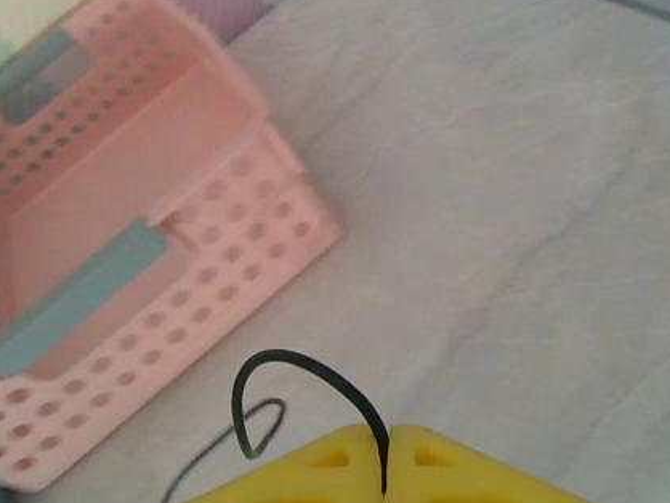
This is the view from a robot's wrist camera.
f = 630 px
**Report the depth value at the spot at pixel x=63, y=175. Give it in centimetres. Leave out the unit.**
49.7

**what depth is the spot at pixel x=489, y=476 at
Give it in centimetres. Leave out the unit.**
7.4

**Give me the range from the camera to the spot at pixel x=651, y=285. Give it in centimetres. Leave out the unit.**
21.4

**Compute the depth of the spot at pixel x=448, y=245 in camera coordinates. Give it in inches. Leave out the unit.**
10.6

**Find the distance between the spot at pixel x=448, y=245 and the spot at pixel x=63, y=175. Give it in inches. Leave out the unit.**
13.7

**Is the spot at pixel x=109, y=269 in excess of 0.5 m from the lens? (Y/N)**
N

